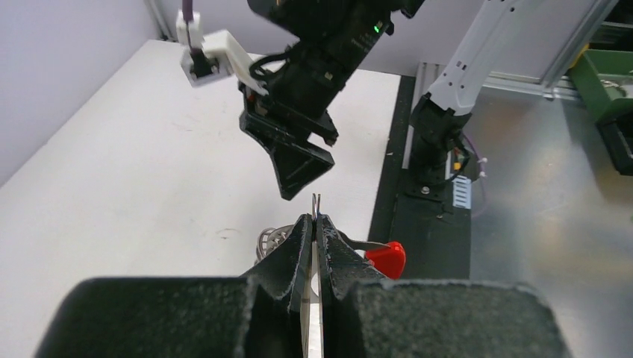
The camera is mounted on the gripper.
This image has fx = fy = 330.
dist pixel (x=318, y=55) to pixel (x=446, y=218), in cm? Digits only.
39
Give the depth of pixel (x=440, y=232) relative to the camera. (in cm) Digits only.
54
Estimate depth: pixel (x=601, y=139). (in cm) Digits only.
65
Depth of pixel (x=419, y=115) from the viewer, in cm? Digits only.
53
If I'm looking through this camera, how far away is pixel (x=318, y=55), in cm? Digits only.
27
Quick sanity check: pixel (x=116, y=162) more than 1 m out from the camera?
No.
